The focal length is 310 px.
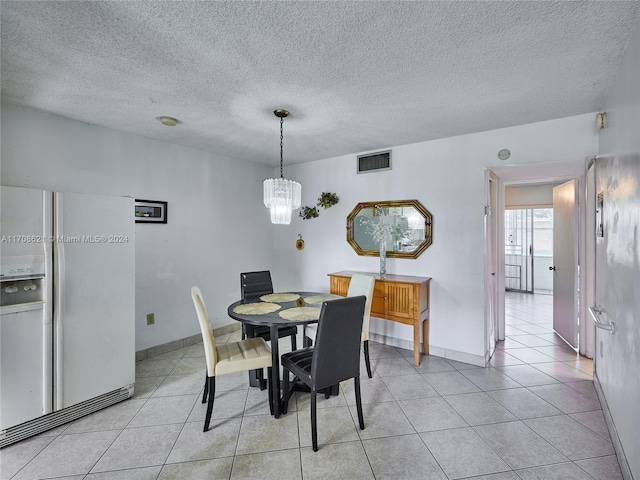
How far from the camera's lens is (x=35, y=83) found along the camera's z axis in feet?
7.07

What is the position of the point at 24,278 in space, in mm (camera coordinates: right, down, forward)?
(-1962, 256, 2076)

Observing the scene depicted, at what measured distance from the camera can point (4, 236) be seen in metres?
2.00

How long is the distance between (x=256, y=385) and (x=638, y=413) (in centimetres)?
247

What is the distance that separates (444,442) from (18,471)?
2551mm

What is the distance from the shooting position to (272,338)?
230cm

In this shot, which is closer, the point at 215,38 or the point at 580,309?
the point at 215,38

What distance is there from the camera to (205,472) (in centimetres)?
177

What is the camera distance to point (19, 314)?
206 centimetres

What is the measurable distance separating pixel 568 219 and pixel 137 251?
197 inches

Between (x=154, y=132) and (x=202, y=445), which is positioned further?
(x=154, y=132)

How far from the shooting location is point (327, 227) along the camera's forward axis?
4414mm

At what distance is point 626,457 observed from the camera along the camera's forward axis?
1699 mm

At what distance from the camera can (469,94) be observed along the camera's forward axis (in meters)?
2.33

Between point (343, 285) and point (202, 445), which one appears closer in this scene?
point (202, 445)

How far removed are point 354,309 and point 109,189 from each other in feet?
8.95

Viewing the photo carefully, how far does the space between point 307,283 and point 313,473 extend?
2954 millimetres

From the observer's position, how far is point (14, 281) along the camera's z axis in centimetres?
212

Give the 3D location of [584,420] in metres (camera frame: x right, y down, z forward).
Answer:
(1.89, 1.29, 2.24)

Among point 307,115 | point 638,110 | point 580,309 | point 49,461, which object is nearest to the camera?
point 638,110

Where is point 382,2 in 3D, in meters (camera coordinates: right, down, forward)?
(0.28, -1.07, 1.41)

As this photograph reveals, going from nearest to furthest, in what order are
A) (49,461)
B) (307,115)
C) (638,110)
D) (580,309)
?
(638,110) → (49,461) → (307,115) → (580,309)

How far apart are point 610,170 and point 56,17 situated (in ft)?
10.9
